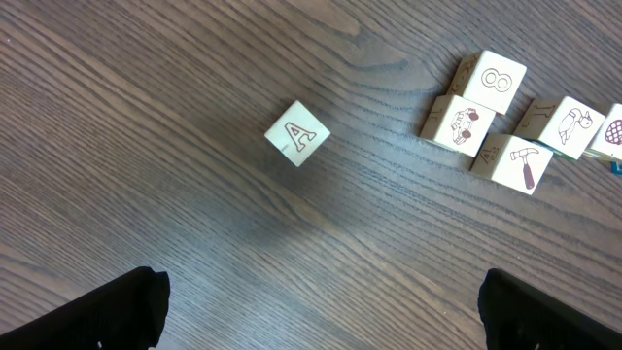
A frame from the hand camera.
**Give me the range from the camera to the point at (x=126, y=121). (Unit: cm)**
22.1 centimetres

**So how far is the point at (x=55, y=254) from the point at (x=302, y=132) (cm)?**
21.5 centimetres

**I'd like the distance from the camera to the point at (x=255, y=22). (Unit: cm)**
21.0 centimetres

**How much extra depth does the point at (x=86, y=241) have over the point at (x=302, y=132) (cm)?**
4.5 centimetres

